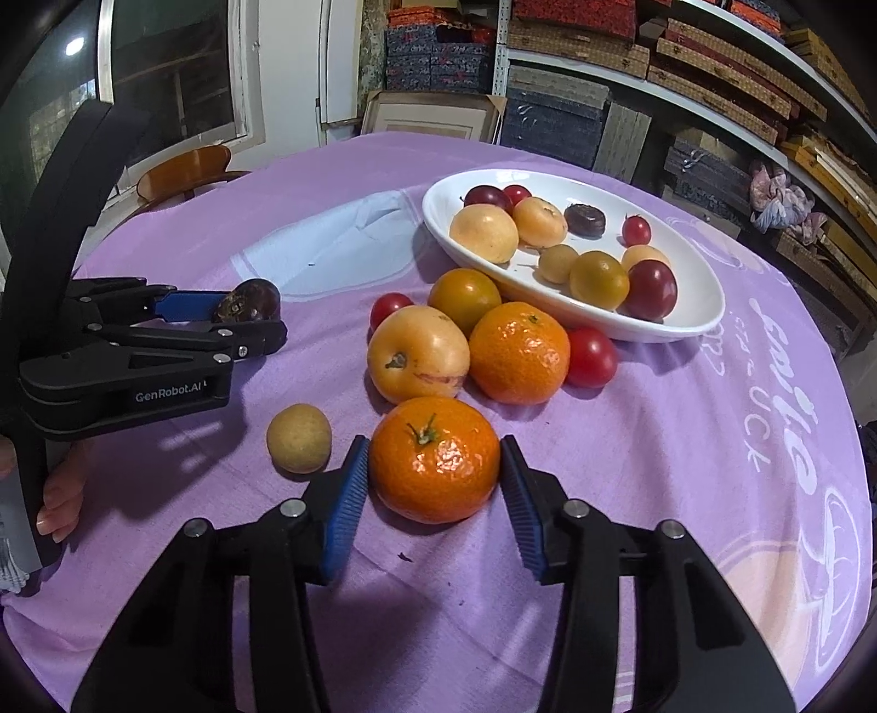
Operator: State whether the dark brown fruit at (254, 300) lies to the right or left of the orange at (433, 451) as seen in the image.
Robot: left
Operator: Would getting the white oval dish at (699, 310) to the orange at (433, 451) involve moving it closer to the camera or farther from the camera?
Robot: closer
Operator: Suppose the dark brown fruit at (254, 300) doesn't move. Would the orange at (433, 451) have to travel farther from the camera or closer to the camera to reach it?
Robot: farther
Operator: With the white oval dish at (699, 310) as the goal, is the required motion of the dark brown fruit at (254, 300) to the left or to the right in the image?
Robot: right
